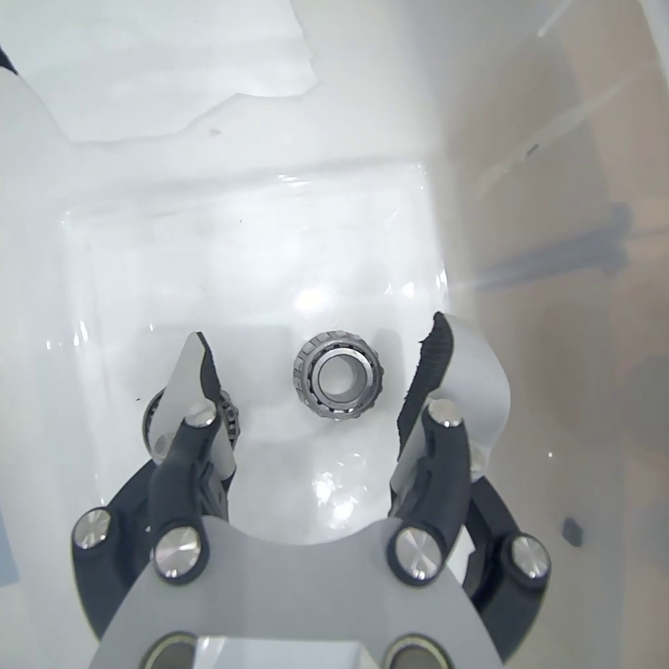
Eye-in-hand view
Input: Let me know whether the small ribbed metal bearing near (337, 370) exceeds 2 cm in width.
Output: yes
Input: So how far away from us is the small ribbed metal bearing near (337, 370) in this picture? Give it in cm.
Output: 13.8
